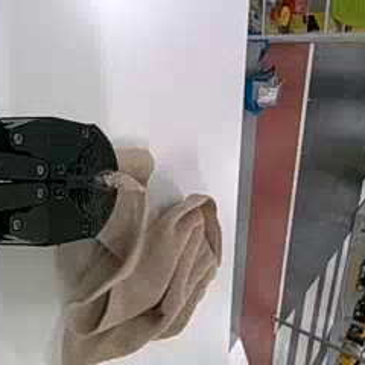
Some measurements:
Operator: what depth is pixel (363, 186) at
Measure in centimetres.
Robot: 605.8 centimetres.
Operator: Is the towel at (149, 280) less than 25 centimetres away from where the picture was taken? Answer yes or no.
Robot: No.
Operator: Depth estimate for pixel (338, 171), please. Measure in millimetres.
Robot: 4308 millimetres.
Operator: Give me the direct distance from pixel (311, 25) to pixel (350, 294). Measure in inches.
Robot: 271.7 inches.
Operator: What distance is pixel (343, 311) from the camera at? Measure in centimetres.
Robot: 678.3 centimetres.
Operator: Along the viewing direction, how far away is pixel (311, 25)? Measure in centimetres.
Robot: 190.2 centimetres.
